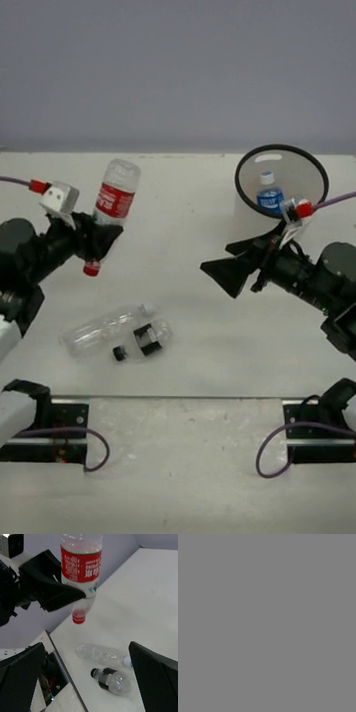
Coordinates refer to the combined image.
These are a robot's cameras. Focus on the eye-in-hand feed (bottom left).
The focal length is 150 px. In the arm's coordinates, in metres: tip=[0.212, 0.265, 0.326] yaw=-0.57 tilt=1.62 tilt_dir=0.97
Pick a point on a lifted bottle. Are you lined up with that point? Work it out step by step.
Lifted bottle: at (80, 567)
Spot straight below the gripper: (157, 708)
Offset right in the image ≈ -0.002 m
Offset up in the image ≈ 0.139 m
Image right, in the arm's axes = (cos(yaw), sin(yaw)) = (cos(-0.57), sin(-0.57)) = (0.842, -0.540)
Image up, in the arm's axes = (-sin(yaw), cos(yaw)) = (0.540, 0.842)
Move = offset right × image right + offset up × image up = -0.002 × (0.842, -0.540) + 0.139 × (0.540, 0.842) = (0.073, 0.118) m
New position = tip + move = (0.212, 0.265) + (0.073, 0.118) = (0.285, 0.383) m
Length of the move = √(0.073² + 0.118²) = 0.139 m
Lined up (within 0.02 m)? 0.139 ≥ 0.02, so no
